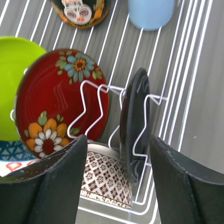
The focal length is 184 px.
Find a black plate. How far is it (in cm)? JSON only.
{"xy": [135, 121], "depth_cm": 20.4}
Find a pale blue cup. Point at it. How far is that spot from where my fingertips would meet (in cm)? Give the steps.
Where the fingertips would meet: pixel (117, 138), depth ≈ 14.9 cm
Pale blue cup: pixel (151, 12), depth ≈ 29.8 cm
Ahead = object depth - fingertip depth = 29.8 - 14.9 = 14.9 cm
Right of the fingertips ≈ 5.0 cm
Down from the fingertips ≈ -18.7 cm
Distance = sqrt(ahead^2 + right^2 + down^2) = sqrt(14.9^2 + 5.0^2 + (-18.7)^2) = 24.4 cm
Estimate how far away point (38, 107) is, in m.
0.221
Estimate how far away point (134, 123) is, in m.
0.204
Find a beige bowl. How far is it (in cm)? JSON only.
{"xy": [106, 180], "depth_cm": 20.2}
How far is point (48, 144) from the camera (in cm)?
23.9
